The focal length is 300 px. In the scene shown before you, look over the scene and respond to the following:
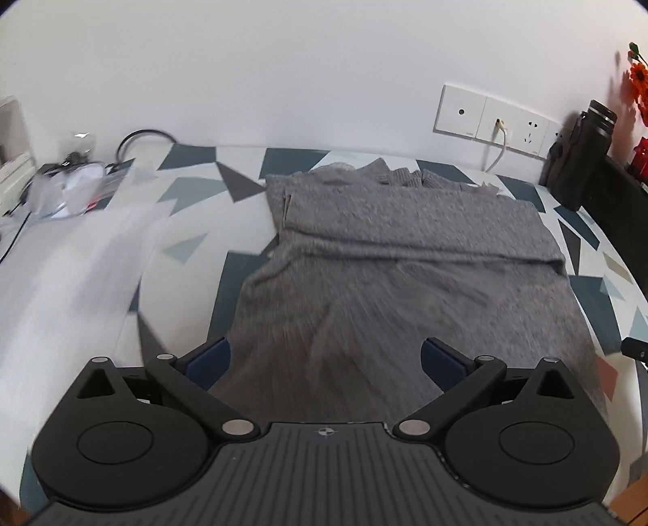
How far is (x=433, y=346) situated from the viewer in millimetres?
129

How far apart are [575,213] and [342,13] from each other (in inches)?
23.72

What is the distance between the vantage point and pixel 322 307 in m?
0.26

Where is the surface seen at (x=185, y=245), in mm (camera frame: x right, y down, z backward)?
(-158, -25, -317)

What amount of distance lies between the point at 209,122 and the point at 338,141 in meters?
0.24

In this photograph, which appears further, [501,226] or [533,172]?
[533,172]

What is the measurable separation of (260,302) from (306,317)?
0.04 meters

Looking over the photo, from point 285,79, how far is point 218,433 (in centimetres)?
50.4

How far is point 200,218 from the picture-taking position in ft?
1.15

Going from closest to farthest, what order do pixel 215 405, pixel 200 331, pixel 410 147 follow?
pixel 215 405
pixel 200 331
pixel 410 147

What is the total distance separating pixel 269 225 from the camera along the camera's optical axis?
349mm

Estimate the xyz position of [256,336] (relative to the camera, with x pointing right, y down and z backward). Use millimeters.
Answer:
(-55, 56, -235)

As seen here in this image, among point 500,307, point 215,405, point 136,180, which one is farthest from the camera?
point 136,180

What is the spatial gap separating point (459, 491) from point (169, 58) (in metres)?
0.59

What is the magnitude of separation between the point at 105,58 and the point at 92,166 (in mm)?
218

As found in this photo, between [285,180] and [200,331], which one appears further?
[285,180]

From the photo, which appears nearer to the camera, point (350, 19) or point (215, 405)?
point (215, 405)

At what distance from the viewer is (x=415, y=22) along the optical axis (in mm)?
346

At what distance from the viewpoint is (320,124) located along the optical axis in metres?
0.48

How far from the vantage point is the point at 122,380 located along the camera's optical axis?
0.07 metres

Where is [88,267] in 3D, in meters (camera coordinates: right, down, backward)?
(-0.284, 0.000, -0.283)

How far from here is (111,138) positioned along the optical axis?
0.45 meters

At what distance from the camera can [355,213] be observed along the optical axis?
13.16 inches
